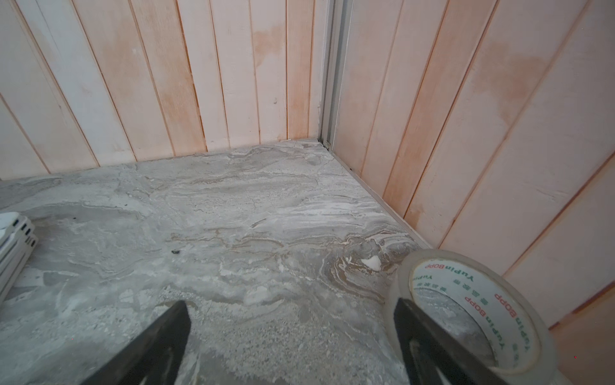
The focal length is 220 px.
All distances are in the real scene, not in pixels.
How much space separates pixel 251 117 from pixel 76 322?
39.0 cm

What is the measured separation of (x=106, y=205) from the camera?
319 mm

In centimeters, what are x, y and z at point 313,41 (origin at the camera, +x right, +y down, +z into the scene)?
(3.7, -27.5, 42.9)

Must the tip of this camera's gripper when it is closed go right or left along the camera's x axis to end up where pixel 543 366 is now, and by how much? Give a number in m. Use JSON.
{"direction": "right", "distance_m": 0.157}

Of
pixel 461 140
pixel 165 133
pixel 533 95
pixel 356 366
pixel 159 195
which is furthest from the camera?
pixel 165 133

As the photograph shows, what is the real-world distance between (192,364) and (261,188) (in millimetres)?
233

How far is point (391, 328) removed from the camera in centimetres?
18.3

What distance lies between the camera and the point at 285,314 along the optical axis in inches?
7.95

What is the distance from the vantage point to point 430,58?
280mm

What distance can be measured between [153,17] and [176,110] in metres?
0.14

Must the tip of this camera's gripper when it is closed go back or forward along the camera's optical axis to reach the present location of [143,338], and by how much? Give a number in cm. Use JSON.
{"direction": "back", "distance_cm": 2.3}

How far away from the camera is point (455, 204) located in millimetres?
274

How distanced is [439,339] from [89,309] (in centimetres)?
28.1

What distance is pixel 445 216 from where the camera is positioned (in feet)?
0.94

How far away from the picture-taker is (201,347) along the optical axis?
18.0cm

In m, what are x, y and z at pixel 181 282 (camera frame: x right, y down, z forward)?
(-0.119, 0.091, 0.225)

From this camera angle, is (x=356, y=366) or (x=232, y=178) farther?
(x=232, y=178)

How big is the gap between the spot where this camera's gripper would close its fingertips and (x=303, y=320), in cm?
12.0

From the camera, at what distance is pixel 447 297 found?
21.6cm

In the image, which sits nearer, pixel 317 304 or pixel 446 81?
pixel 317 304

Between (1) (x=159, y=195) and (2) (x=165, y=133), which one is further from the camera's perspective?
(2) (x=165, y=133)

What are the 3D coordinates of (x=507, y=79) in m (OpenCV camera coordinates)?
(0.212, -0.103, 0.214)

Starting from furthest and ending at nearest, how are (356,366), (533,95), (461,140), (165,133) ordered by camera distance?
(165,133), (461,140), (533,95), (356,366)

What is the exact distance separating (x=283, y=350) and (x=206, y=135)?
404mm

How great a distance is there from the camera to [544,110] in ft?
0.62

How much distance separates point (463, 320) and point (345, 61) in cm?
44.1

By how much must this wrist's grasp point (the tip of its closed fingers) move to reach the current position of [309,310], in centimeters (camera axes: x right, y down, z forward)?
(1.3, 5.6, 11.0)
